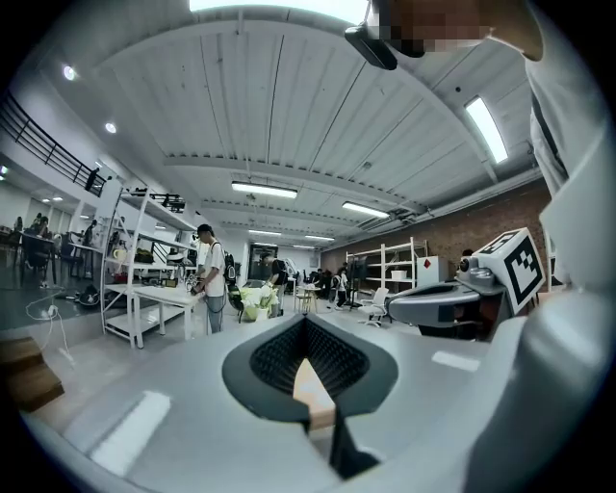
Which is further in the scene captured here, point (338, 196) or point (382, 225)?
point (382, 225)

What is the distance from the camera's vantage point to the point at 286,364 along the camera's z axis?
0.077 metres

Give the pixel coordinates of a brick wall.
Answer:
(471, 226)

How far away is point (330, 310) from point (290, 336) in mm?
4504

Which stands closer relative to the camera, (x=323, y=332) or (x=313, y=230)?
(x=323, y=332)

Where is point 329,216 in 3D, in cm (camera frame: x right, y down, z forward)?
(85.7, -86.0, 456.9)

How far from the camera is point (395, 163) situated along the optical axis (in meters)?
2.023

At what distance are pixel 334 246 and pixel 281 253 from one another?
6.571 ft

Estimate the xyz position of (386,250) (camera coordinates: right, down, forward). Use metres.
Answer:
(2.464, 0.239, 3.922)

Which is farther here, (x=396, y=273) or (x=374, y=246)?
(x=374, y=246)

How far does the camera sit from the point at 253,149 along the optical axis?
6.582 ft

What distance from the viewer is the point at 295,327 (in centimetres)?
9.2

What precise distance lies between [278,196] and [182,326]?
3414 mm

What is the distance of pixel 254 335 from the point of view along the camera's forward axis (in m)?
0.070

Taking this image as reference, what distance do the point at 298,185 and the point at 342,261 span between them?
11.164 ft

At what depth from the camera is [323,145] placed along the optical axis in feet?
6.284

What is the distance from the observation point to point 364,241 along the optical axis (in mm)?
5318

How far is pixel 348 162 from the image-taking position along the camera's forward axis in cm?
220.6
